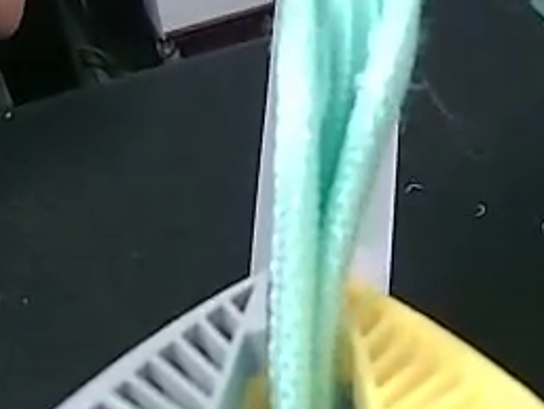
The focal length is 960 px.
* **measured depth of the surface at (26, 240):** 0.404 m
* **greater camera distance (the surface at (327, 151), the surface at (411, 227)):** The surface at (411, 227)
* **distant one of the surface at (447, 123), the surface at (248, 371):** The surface at (447, 123)
